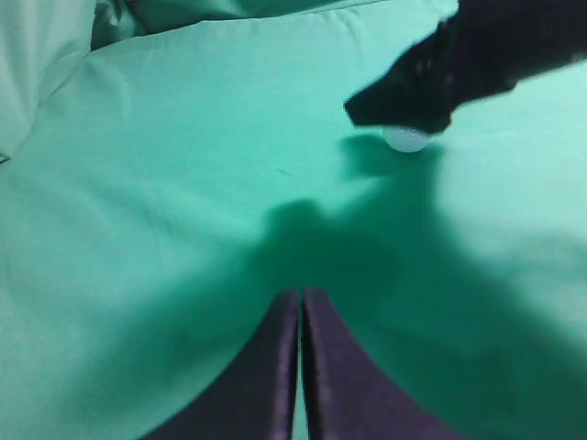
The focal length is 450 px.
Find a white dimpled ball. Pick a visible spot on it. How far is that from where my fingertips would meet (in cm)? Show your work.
Where the fingertips would meet: pixel (303, 338), depth ≈ 12.0 cm
White dimpled ball: pixel (406, 139), depth ≈ 33.7 cm
Forward = object depth − fingertip depth = 33.7 − 12.0 = 21.7 cm
Right of the fingertips ≈ 8.2 cm
Down from the fingertips ≈ -8.4 cm
Straight-line distance = √(forward² + right² + down²) = √(21.7² + 8.2² + (-8.4)²) = 24.7 cm
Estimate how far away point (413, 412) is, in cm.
6.6
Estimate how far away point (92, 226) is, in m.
0.330
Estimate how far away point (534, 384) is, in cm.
22.1
